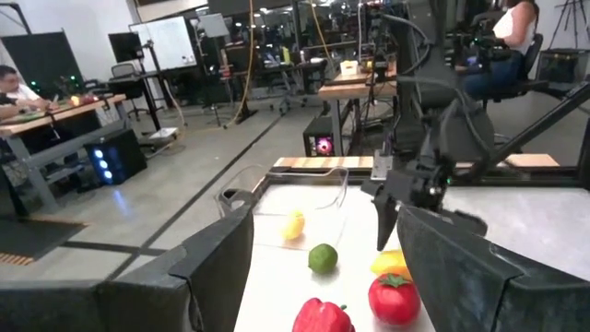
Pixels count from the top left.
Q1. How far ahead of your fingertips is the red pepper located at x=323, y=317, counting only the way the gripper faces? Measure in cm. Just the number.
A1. 18.7

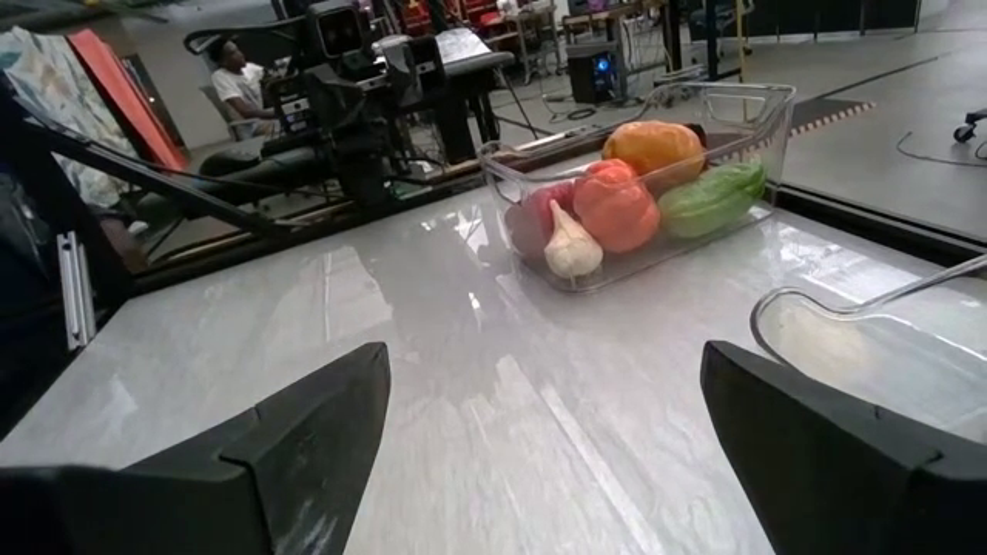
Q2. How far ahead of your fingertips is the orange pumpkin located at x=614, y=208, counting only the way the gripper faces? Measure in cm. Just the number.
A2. 31.0

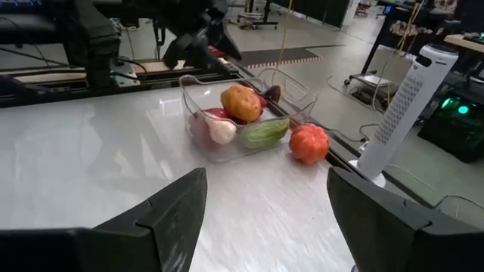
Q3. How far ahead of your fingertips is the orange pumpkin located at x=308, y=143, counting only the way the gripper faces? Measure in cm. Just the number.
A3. 34.2

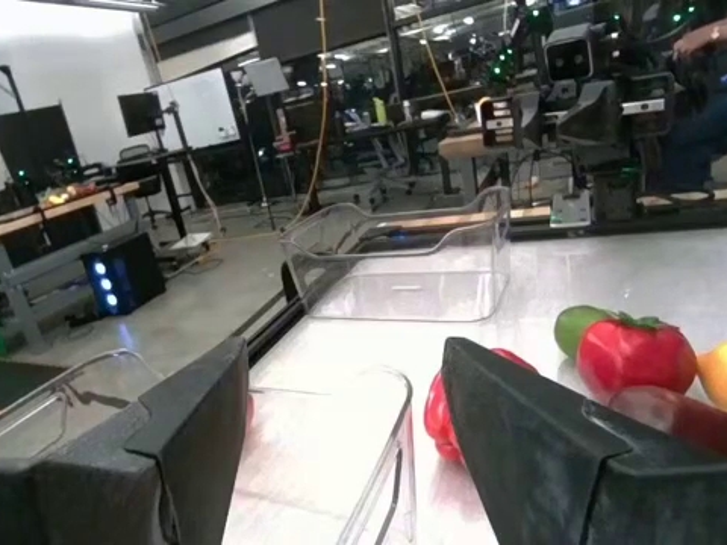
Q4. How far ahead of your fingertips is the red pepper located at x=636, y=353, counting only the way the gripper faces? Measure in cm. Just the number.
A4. 18.5

